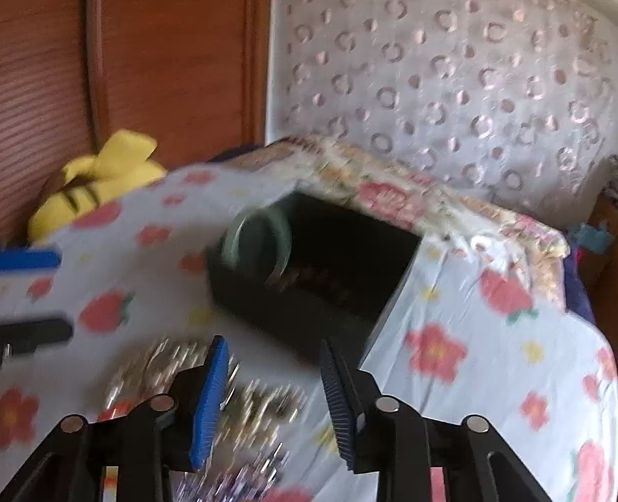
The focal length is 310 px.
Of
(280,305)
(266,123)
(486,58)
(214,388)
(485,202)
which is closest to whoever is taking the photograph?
(214,388)

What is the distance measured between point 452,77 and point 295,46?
1.11 m

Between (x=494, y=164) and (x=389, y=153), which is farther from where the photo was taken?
(x=389, y=153)

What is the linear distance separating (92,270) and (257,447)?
0.23 m

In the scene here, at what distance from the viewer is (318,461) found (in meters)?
0.15

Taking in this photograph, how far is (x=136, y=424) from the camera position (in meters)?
0.06

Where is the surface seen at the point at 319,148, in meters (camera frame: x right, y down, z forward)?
(0.052, -0.444, 1.284)

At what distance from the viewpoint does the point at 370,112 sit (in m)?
1.92

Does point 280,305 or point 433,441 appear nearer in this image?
point 433,441

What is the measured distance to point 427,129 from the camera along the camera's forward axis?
179.1cm

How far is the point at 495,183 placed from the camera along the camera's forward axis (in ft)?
5.67

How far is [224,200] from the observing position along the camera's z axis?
1.245 feet

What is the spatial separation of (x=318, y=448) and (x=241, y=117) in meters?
1.34

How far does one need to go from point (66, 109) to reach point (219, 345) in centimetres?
88.3

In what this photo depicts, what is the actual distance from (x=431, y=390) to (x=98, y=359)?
0.24 m

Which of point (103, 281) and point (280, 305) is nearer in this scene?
point (280, 305)

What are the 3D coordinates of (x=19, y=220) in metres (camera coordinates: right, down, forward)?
(-0.772, -0.101, 0.547)

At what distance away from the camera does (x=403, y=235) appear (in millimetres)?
252

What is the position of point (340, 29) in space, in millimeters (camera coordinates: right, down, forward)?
(259, -1488, 1667)

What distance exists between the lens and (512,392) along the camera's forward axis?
0.19 metres

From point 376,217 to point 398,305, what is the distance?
0.08 metres

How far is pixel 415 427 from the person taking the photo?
6.4cm

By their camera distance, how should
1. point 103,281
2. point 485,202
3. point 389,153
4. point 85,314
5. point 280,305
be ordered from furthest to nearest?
1. point 389,153
2. point 485,202
3. point 103,281
4. point 85,314
5. point 280,305
